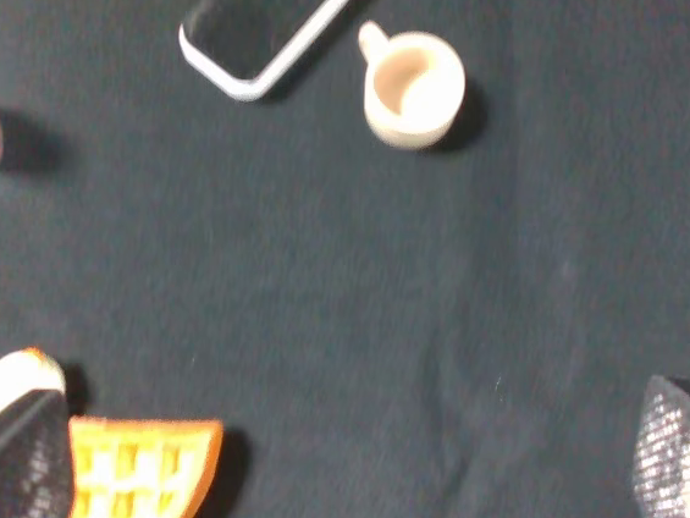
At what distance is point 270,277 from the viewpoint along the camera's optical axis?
0.432m

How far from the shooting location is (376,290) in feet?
1.422

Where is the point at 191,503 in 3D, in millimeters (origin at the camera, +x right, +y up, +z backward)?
(-78, -125, -383)

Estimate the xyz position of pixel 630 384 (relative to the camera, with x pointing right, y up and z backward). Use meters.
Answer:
(0.162, -0.071, -0.430)

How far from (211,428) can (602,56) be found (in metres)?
0.319

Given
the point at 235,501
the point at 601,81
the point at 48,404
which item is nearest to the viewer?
the point at 48,404

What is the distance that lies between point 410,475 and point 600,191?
0.656 feet

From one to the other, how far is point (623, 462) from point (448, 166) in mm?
194

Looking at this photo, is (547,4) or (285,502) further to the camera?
(547,4)

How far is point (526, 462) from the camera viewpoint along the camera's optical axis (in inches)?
16.61

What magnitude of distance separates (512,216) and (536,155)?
0.041 m

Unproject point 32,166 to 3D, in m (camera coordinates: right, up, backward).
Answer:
(-0.184, 0.054, -0.437)

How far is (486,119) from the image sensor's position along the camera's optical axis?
45.1 cm

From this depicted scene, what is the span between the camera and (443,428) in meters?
0.423

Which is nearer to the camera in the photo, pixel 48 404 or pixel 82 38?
pixel 48 404

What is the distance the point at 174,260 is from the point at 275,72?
0.411ft

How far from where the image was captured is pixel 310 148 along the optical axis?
44.5cm

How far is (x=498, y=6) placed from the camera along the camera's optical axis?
46.2cm

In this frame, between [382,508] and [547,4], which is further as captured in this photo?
[547,4]

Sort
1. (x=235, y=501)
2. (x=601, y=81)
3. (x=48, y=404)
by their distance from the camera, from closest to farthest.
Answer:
(x=48, y=404) → (x=235, y=501) → (x=601, y=81)

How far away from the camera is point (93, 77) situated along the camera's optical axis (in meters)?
0.446

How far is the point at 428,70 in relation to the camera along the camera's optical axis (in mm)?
439

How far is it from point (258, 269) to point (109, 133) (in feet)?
0.396
